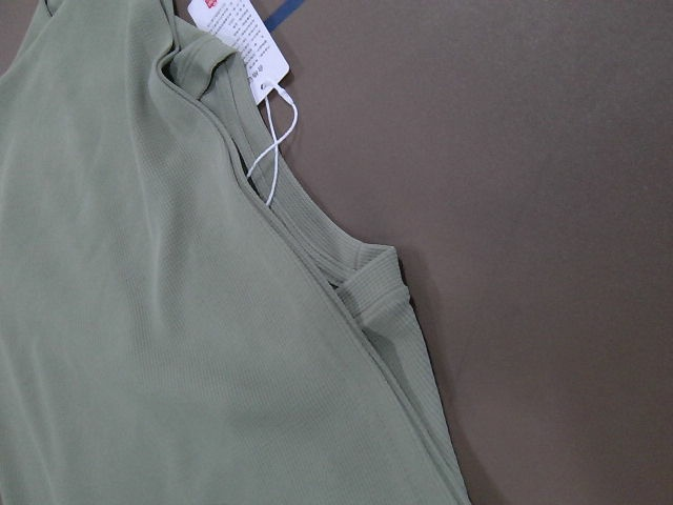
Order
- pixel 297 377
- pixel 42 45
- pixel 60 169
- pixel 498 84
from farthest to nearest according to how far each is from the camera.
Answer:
pixel 42 45 > pixel 60 169 > pixel 297 377 > pixel 498 84

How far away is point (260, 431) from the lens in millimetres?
261

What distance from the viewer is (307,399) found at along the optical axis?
0.819 ft

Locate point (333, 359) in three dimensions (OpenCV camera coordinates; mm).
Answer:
(-2, 54, 244)

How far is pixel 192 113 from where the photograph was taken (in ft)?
0.991

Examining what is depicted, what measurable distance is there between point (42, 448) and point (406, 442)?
282 millimetres

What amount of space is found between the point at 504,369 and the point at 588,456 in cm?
4.4

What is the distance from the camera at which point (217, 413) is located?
0.275 m

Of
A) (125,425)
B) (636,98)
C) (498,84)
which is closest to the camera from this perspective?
(636,98)

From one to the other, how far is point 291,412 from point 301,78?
18.4 centimetres

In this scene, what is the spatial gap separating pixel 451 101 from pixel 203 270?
17.1 cm

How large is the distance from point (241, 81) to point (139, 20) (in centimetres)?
12.0

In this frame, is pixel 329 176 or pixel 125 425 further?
pixel 125 425

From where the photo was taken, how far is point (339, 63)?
265 millimetres

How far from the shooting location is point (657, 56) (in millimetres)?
193

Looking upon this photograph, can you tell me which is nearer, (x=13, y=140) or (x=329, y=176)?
(x=329, y=176)

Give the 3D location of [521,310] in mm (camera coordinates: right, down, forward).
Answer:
(78, 26, 207)

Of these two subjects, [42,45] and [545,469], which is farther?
[42,45]

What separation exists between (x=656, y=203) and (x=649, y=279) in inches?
1.17

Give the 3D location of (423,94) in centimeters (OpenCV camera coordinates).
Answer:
(4.2, -7.7, 24.0)

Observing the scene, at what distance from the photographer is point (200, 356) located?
0.285 metres

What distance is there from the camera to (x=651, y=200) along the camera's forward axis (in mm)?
189

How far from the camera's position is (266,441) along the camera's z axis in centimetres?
25.8
